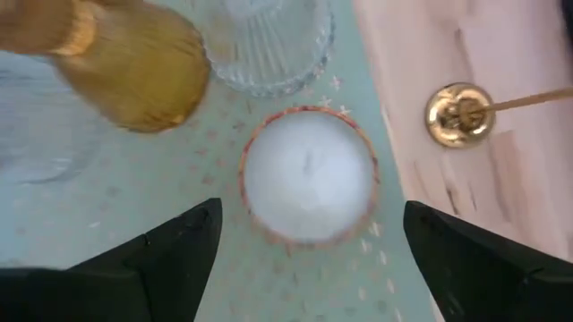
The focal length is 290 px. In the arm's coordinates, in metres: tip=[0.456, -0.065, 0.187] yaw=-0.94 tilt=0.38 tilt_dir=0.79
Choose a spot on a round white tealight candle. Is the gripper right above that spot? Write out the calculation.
Round white tealight candle: at (308, 175)
Going straight down, the gripper lands at: (314, 207)
Offset right in the picture ≈ -0.003 m
Offset up in the picture ≈ 0.013 m
Picture right, in the arm's axes = (cos(yaw), sin(yaw)) = (cos(-0.94), sin(-0.94)) = (0.590, -0.808)
Picture up, in the arm's axes = (-sin(yaw), cos(yaw)) = (0.808, 0.590)
Move = offset right * picture right + offset up * picture up = -0.003 * (0.590, -0.808) + 0.013 * (0.808, 0.590) = (0.009, 0.010) m
New position = tip + move = (0.456, -0.065) + (0.009, 0.010) = (0.465, -0.055) m
Distance to move = sqrt(0.009^2 + 0.010^2) = 0.013 m
Lined up (within 0.02 m)? 0.013 < 0.02, so yes
